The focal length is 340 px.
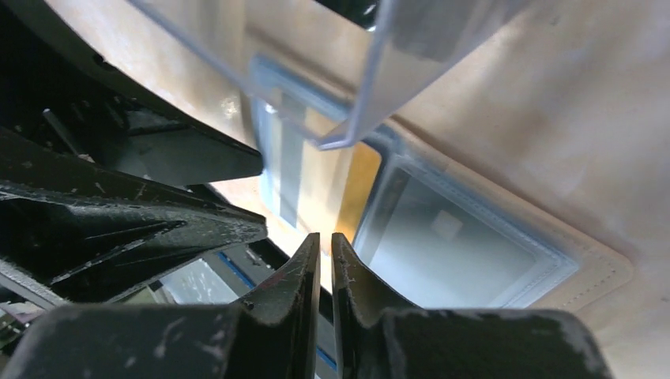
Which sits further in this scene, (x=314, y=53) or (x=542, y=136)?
(x=314, y=53)

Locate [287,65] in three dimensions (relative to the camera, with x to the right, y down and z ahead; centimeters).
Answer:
(-2.0, -5.2, 14.0)

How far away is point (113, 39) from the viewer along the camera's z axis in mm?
242

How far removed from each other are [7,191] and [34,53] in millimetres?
58

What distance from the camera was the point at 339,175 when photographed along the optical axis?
0.490ft

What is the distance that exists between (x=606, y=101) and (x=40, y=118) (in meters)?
0.188

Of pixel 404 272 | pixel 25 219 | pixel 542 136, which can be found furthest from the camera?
pixel 404 272

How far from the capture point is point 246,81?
0.164 metres

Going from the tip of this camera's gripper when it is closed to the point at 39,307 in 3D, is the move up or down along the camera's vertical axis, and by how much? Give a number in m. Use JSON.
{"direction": "down", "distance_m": 0.024}

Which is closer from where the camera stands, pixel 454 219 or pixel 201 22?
pixel 454 219

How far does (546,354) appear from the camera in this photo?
0.031 m

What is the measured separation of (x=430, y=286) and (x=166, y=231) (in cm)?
11.3

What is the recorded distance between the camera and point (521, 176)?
0.331 feet

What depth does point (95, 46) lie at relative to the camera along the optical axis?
273 millimetres

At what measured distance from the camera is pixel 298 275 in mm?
95

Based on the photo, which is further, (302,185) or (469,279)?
(302,185)

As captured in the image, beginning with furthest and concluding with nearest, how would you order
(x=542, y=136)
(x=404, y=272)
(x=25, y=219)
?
(x=404, y=272) > (x=25, y=219) > (x=542, y=136)

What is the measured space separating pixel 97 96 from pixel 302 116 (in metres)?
0.081

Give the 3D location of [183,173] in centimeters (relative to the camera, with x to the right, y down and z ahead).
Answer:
(-7.6, -0.9, 17.0)

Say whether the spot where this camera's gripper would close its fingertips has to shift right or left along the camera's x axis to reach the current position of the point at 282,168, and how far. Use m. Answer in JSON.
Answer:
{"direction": "left", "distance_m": 0.023}

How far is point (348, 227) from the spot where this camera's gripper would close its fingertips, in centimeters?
1.9

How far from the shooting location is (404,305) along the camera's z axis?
0.242 ft

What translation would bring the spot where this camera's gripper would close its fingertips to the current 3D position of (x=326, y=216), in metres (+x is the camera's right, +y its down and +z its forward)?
(0.000, -0.008, 0.024)

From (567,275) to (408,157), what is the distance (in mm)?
64

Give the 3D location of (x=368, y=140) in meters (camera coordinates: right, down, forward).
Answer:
(0.012, -0.019, 0.129)

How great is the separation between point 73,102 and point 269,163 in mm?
86

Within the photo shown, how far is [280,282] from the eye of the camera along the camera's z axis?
9.0 cm
